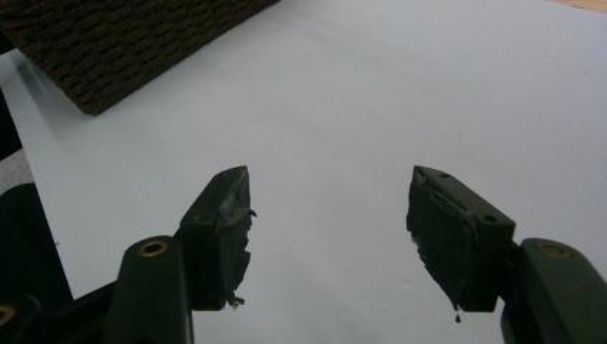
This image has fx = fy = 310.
measured depth of the surface at (x=510, y=290): 2.7in
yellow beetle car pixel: no yellow beetle car visible
white tabletop pixel: (x=358, y=92)
